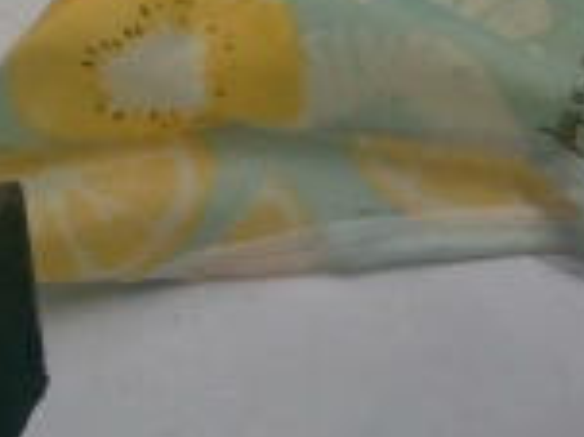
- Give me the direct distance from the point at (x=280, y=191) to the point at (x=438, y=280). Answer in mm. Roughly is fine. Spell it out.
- thirty-one millimetres
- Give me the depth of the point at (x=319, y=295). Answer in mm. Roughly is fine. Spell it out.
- one hundred forty-eight millimetres
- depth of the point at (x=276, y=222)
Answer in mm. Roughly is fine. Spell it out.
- one hundred forty-four millimetres
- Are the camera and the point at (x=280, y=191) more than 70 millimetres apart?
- yes
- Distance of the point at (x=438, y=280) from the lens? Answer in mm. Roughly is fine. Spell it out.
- one hundred forty-five millimetres
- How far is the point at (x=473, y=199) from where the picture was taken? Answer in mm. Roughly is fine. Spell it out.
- one hundred forty-three millimetres
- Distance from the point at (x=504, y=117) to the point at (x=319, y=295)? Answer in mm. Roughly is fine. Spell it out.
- forty-five millimetres
